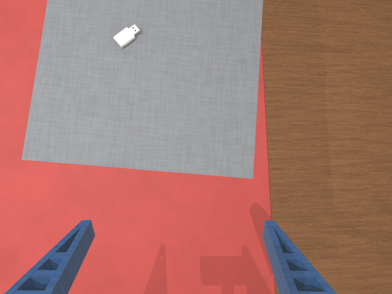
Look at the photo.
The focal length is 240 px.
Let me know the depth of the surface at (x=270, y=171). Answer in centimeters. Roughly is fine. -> About 113 cm.
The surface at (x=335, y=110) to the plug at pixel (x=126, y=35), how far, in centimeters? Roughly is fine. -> About 118 cm.
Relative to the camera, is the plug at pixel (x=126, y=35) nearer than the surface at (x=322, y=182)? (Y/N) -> Y.
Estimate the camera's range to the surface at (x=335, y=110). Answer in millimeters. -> About 1199 mm.
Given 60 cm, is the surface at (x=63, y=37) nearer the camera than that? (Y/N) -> Y.
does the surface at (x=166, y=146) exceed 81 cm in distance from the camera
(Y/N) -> N.
